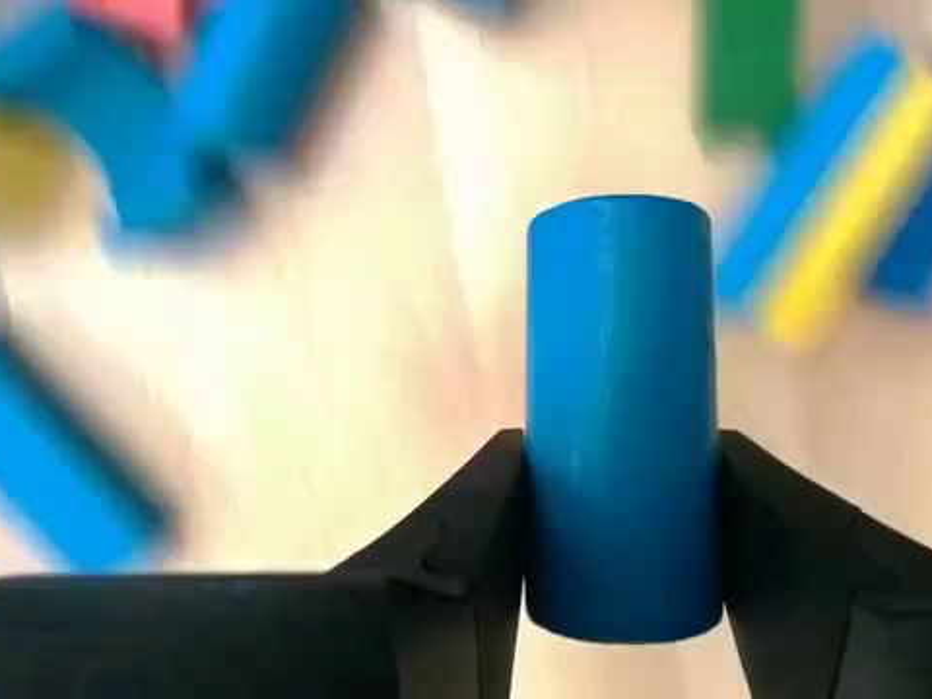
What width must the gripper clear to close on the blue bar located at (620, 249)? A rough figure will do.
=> About 0.03 metres across.
